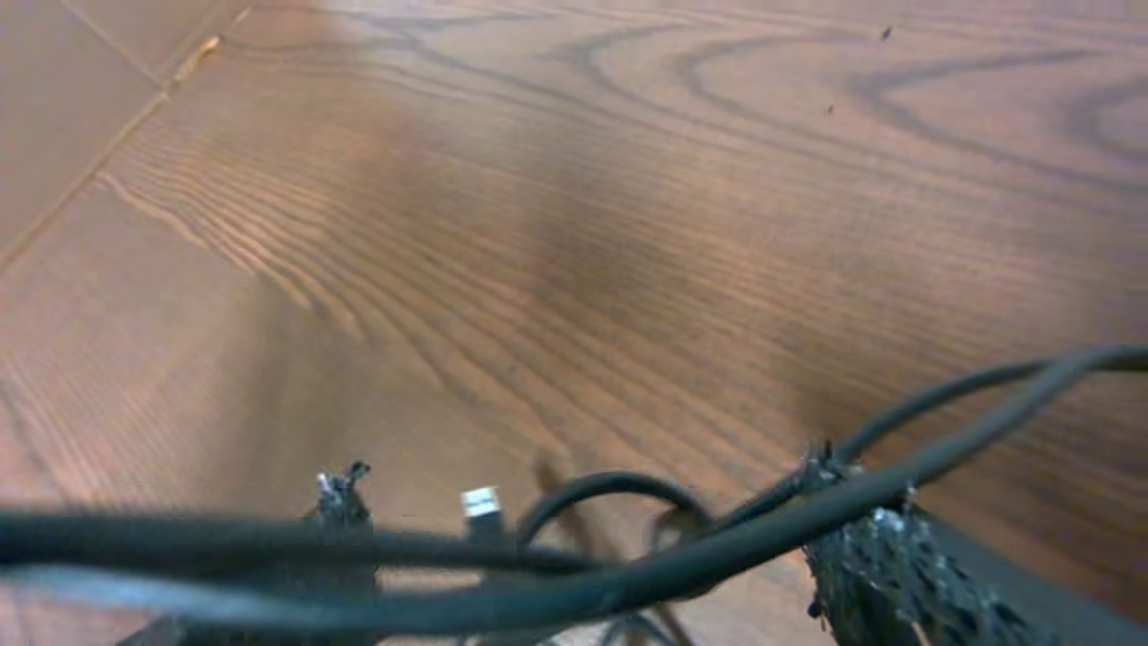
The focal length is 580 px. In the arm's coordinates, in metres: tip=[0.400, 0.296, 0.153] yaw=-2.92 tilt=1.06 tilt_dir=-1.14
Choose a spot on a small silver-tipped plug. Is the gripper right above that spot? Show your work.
Small silver-tipped plug: at (479, 506)
Going straight down, the gripper lands at: (713, 634)
Error right in the picture ≈ -0.102 m
Error up in the picture ≈ 0.056 m
Picture right, in the arm's axes = (cos(yaw), sin(yaw)) = (cos(-2.92), sin(-2.92)) = (-0.976, -0.220)
Picture up, in the arm's axes = (-sin(yaw), cos(yaw)) = (0.220, -0.976)
Move = error right · picture right + error up · picture up = -0.102 · (-0.976, -0.220) + 0.056 · (0.220, -0.976) = (0.112, -0.032) m
Goal = tip + move = (0.400, 0.296) + (0.112, -0.032) = (0.512, 0.264) m
Length of the move = √(0.112² + (-0.032)²) = 0.116 m
Lined up (within 0.02 m)? 0.116 ≥ 0.02, so no
